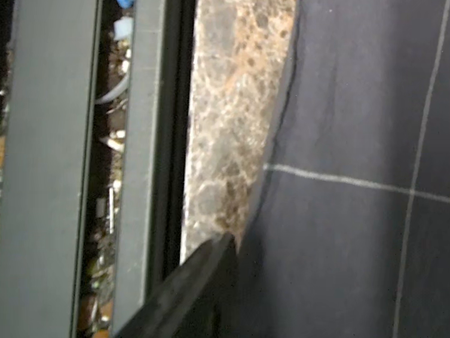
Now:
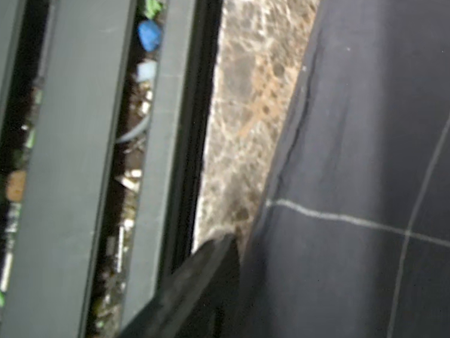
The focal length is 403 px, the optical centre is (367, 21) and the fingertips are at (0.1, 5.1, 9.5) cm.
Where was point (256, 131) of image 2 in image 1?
[242, 84]
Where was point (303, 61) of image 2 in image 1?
[287, 12]
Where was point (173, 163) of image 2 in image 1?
[157, 121]
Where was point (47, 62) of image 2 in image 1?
[18, 23]
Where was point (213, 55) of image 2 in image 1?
[192, 10]
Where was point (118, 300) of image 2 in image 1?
[112, 260]
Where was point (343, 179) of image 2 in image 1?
[340, 139]
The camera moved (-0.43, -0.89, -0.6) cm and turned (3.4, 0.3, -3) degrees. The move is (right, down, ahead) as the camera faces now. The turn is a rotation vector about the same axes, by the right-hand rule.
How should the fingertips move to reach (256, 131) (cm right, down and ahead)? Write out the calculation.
Match in image 1: (242, 84)
Lens distortion: small, but non-square pixels can throw off triangulation
Depth by eye ≈ 12.4 cm
Right of the camera ≈ -3.4 cm
Down from the camera ≈ 3.2 cm
From the fingertips = (right, down, depth) - fingertips = (-3.4, 3.2, 12.4) - (0.1, 5.1, 9.5) = (-3.5, -1.9, 2.9) cm
Between the fingers? no
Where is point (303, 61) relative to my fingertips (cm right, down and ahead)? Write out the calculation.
Match in image 1: (287, 12)
Lens distortion: small, but non-square pixels can throw off triangulation
Depth by eye ≈ 12.9 cm
Right of the camera = (x - centre x) × depth / focal length = (303 - 367) × 12.9 / 403 = -2.0 cm
Down from the camera = (y - centre y) × depth / focal length = (61 - 21) × 12.9 / 403 = 1.3 cm
From the fingertips = (right, down, depth) - fingertips = (-2.0, 1.3, 12.9) - (0.1, 5.1, 9.5) = (-2.1, -3.8, 3.4) cm
Between the fingers? no
